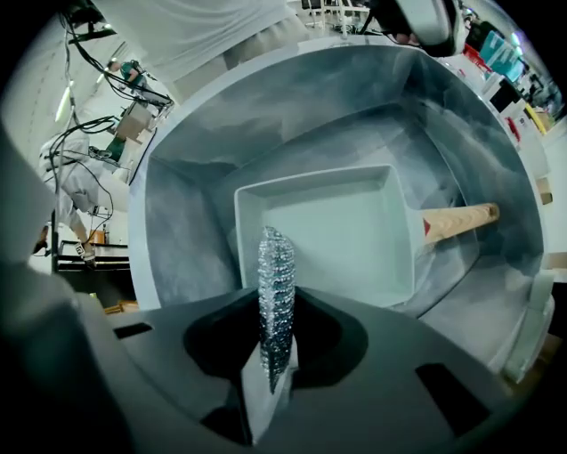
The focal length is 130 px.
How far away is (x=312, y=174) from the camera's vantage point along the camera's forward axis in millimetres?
151

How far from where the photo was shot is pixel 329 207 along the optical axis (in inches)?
6.87

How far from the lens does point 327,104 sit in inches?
5.91

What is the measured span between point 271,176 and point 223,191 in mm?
89

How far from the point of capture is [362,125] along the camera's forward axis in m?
0.173

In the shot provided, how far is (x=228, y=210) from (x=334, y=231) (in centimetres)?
16.6

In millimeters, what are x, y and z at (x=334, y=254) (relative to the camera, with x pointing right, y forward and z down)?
(66, 168, 36)

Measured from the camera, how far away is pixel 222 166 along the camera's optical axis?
0.194 m

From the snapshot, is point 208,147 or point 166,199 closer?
point 166,199

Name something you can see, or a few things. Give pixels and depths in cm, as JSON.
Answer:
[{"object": "scrubber", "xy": [275, 285], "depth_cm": 7.2}, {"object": "pan", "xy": [337, 230], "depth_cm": 17.0}]

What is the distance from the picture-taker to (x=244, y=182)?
209 mm

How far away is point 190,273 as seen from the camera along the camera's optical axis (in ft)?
0.375

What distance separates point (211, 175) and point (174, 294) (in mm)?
183

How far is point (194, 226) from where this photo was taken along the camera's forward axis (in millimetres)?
147

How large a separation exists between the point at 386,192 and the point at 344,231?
0.262ft

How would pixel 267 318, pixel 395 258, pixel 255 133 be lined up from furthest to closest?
pixel 255 133
pixel 395 258
pixel 267 318

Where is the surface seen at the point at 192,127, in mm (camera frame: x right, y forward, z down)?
(-102, 112, -111)

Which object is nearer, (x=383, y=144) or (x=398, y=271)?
(x=398, y=271)
